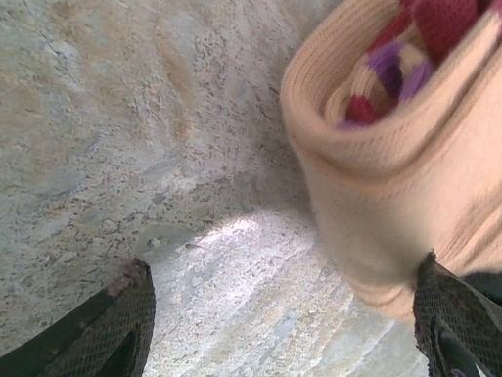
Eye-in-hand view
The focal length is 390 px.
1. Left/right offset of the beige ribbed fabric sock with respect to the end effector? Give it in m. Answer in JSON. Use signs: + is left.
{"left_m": -0.027}
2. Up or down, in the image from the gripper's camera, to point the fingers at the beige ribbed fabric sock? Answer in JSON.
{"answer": "up"}
